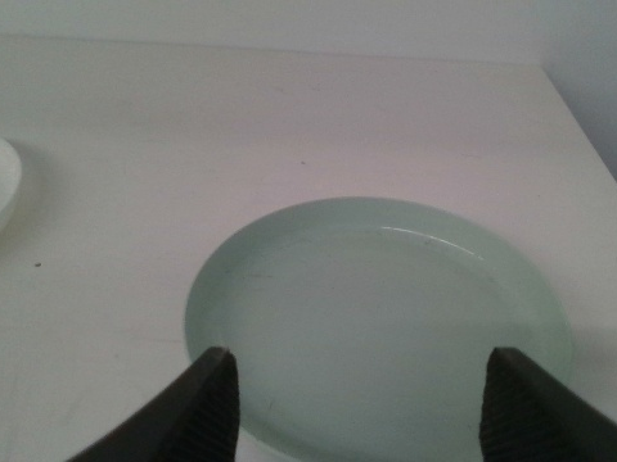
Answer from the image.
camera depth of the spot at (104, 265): 34.0 cm
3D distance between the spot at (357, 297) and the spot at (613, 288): 14.9 cm
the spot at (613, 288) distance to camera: 33.0 cm
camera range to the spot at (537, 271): 31.9 cm
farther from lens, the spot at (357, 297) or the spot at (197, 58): the spot at (197, 58)
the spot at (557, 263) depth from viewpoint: 34.6 cm
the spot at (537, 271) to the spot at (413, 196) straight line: 10.9 cm
